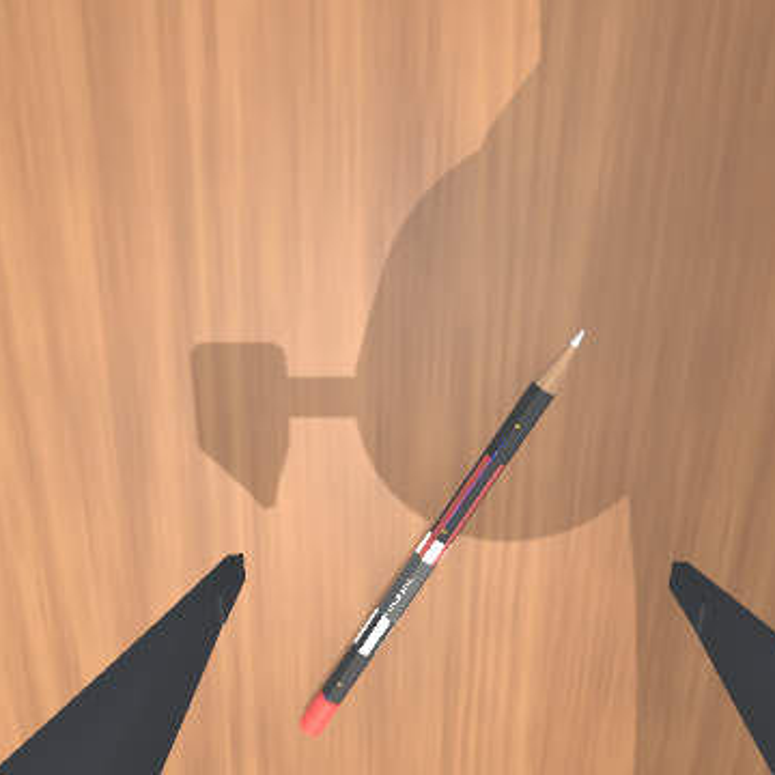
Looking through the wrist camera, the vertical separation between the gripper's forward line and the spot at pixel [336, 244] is 3 in up.
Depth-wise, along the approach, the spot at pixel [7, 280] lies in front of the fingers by 1 in.
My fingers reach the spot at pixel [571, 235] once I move 1 in right, 3 in up and 1 in forward.
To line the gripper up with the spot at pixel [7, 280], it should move 5 in left and 3 in up.
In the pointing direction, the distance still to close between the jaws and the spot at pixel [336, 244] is 1 in.
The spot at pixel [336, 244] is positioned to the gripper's left.
